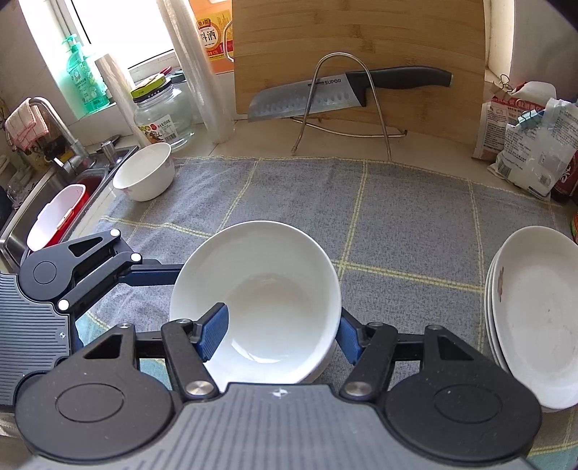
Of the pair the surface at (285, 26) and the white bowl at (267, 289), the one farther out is the surface at (285, 26).
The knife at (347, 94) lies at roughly 28.8 centimeters from the camera.
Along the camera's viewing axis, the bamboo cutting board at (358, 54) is 25.7 centimeters out.
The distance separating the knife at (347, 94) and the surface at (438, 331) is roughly 30.5 centimeters.
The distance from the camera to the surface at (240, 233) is 15.8 centimeters.
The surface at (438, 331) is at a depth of 7.9 centimeters.
